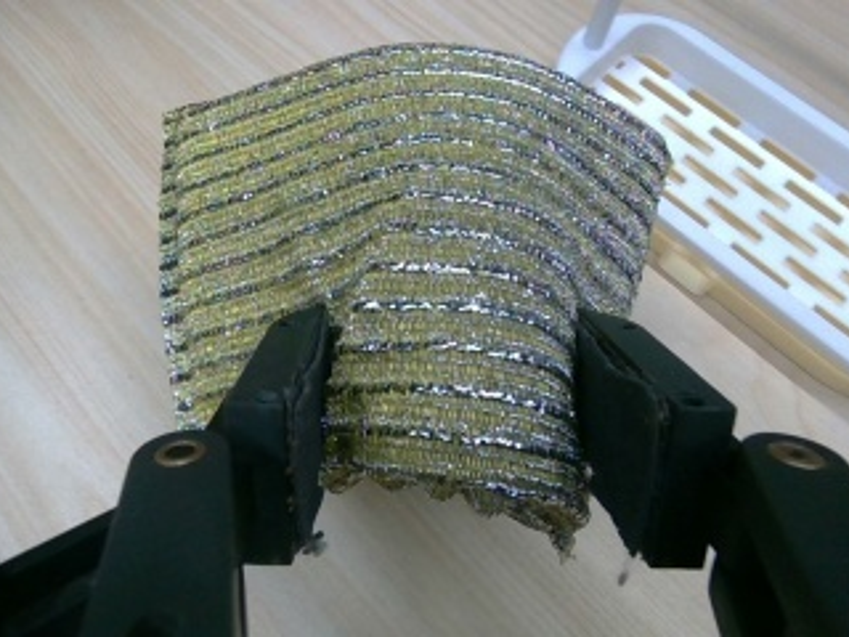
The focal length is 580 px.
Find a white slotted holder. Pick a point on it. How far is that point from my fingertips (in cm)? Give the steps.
Where the fingertips would meet: pixel (445, 351), depth ≈ 11.2 cm
White slotted holder: pixel (805, 232), depth ≈ 19.8 cm
Ahead = object depth - fingertip depth = 19.8 - 11.2 = 8.6 cm
Right of the fingertips ≈ 13.1 cm
Down from the fingertips ≈ -3.6 cm
Total distance = √(ahead² + right² + down²) = √(8.6² + 13.1² + (-3.6)²) = 16.1 cm
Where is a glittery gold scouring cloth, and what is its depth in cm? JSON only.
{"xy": [417, 184], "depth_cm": 9.6}
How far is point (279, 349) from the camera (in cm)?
8.3
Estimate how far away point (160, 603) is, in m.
0.047
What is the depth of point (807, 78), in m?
0.241
